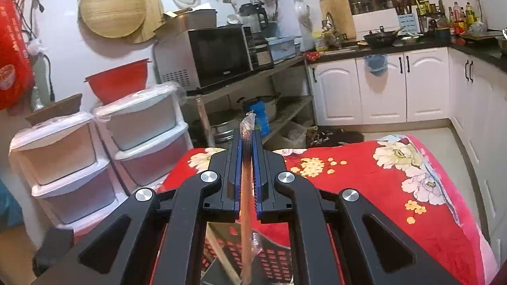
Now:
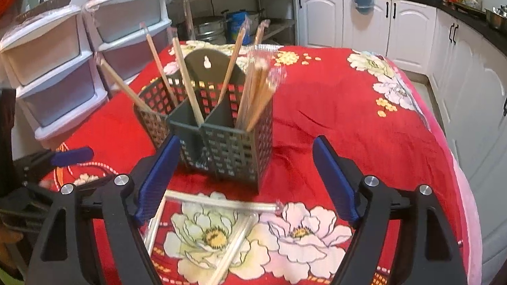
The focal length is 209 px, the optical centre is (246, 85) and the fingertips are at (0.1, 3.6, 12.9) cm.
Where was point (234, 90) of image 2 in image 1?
[263, 253]
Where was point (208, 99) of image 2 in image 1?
[239, 255]
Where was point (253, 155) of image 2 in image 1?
out of view
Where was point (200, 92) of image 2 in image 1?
[229, 249]
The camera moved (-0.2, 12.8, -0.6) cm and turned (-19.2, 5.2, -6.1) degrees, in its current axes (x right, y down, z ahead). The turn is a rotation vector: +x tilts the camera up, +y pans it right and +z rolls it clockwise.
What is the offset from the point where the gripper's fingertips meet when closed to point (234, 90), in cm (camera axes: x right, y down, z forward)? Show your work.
Match in image 1: (263, 253)
Lens distortion: too large to triangulate
Depth by eye ≈ 26.9 cm
Right of the camera = (x − centre x) × depth / focal length = (234 − 246) × 26.9 / 209 = -1.5 cm
Down from the camera = (y − centre y) × depth / focal length = (90 − 85) × 26.9 / 209 = 0.6 cm
From the fingertips = (right, down, depth) − fingertips = (-1.5, 0.6, 26.9) − (0.1, 3.6, 12.9) = (-1.6, -3.0, 14.0) cm
If I closed now, would that point be between the fingertips? no
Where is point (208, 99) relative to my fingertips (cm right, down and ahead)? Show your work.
Match in image 1: (239, 255)
Lens distortion: too large to triangulate
Depth by eye ≈ 29.3 cm
Right of the camera = (x − centre x) × depth / focal length = (208 − 246) × 29.3 / 209 = -5.3 cm
Down from the camera = (y − centre y) × depth / focal length = (99 − 85) × 29.3 / 209 = 2.0 cm
From the fingertips = (right, down, depth) − fingertips = (-5.3, 2.0, 29.3) − (0.1, 3.6, 12.9) = (-5.4, -1.6, 16.4) cm
If I closed now, would that point be between the fingertips? no
